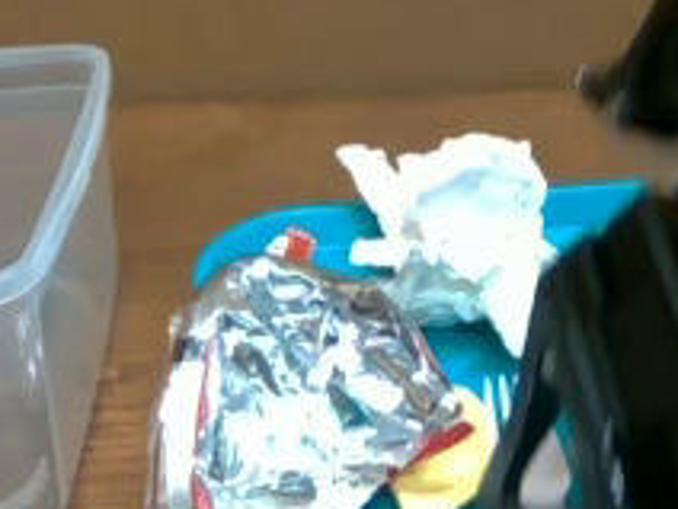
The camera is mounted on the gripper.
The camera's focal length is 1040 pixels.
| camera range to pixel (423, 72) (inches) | 24.2 |
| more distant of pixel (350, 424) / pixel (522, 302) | pixel (522, 302) |
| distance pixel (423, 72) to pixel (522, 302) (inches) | 10.6 |
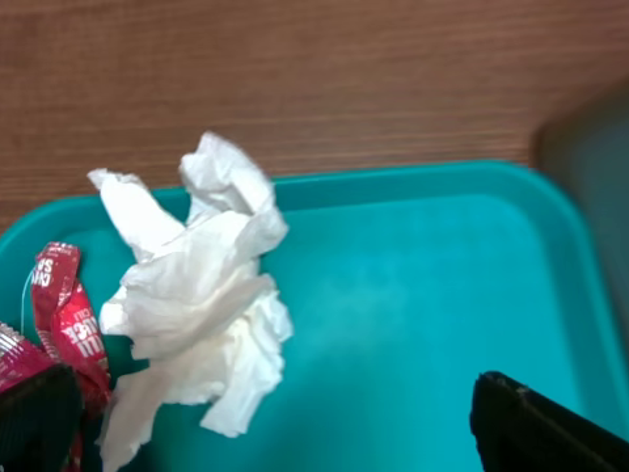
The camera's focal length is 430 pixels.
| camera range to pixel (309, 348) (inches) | 8.4 |
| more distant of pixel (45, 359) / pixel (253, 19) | pixel (253, 19) |
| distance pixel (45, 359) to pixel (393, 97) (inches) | 8.9 |
